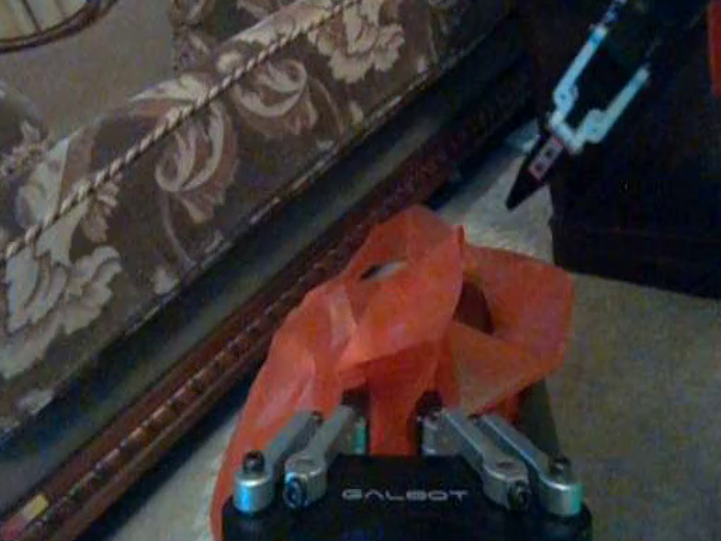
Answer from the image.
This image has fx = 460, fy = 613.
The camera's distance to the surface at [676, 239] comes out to 0.641 m.
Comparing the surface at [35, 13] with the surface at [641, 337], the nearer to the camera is the surface at [641, 337].
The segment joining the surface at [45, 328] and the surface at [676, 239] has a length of 0.863 m.
